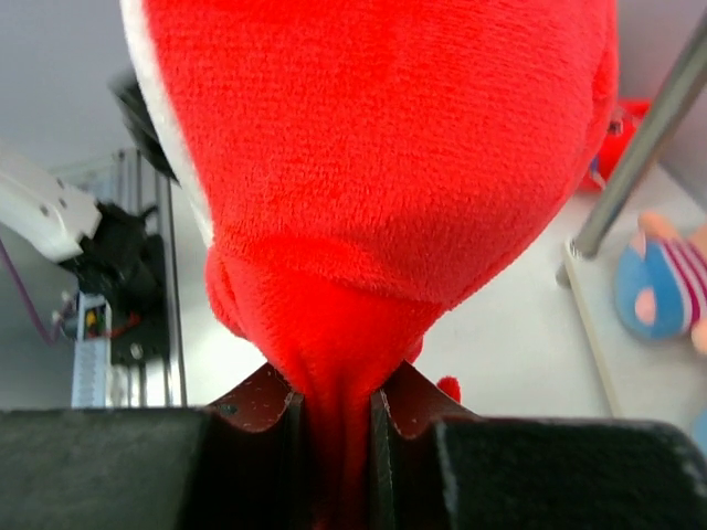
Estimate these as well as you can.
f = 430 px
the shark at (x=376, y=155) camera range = 74 mm
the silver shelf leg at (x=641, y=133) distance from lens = 347 mm
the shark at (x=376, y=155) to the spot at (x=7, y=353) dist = 663 mm
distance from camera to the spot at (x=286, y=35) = 70 mm
